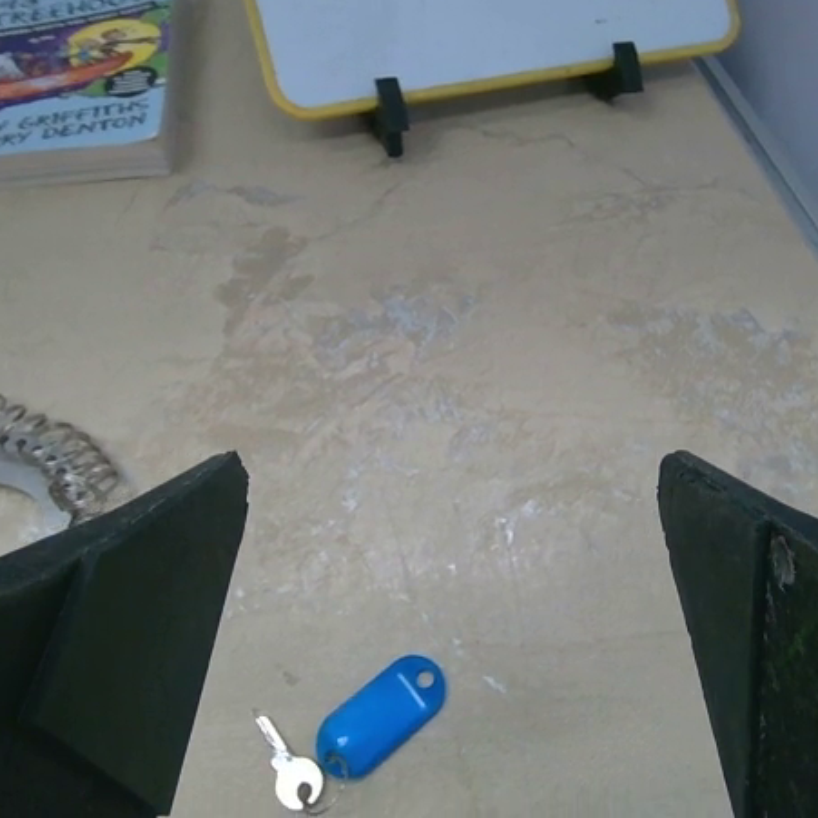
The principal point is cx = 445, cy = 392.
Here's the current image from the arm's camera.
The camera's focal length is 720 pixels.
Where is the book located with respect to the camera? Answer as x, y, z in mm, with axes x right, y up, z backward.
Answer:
-223, 174, -407
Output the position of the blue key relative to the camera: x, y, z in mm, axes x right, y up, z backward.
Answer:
-26, -110, -231
